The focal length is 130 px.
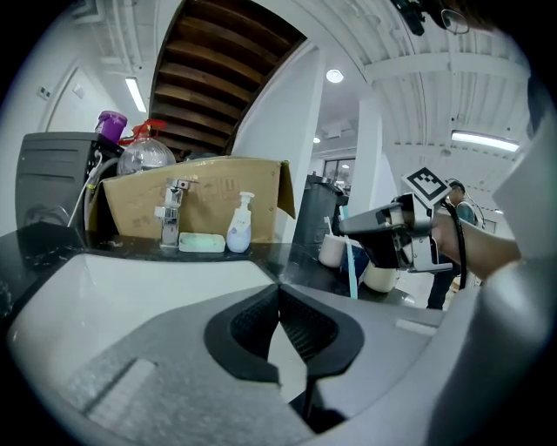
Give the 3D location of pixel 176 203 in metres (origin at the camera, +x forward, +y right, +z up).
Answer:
(0.264, -0.239, 0.043)

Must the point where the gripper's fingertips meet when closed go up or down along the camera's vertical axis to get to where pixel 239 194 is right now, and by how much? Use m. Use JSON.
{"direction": "up", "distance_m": 0.134}

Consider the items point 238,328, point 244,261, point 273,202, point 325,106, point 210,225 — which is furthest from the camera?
point 325,106

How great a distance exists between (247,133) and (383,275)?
6.805 ft

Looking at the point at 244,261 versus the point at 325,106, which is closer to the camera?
the point at 244,261

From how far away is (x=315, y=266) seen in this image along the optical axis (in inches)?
15.10

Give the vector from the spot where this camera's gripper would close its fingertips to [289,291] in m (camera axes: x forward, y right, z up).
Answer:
(-0.018, 0.001, 0.001)

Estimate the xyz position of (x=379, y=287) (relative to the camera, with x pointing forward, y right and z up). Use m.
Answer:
(0.258, 0.250, -0.162)

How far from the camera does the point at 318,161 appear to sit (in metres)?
3.88

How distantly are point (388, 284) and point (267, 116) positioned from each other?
67.13 inches

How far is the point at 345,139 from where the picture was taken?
10.608ft

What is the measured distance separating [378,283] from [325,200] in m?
0.96

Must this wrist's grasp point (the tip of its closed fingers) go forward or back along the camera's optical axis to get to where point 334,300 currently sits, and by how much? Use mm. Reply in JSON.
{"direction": "back", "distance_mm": 35}

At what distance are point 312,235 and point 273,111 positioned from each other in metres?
1.32

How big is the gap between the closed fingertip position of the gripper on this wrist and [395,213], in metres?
0.19

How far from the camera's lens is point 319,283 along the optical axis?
0.923ft

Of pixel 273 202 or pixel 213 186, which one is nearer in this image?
pixel 213 186

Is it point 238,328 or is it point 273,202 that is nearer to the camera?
point 238,328

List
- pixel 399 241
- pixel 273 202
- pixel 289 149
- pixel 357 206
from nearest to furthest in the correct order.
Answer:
pixel 399 241
pixel 273 202
pixel 289 149
pixel 357 206

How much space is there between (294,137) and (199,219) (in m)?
0.87

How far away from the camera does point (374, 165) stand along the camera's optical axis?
3.678 feet

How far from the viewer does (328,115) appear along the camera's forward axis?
9.429ft

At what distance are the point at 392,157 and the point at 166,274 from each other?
3.79 meters

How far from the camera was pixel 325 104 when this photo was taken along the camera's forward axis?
2583 millimetres

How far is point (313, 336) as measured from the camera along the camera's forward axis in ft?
0.22

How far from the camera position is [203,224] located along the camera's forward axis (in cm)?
36.2

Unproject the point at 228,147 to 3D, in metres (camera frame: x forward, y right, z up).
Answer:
(2.005, -0.845, 1.266)
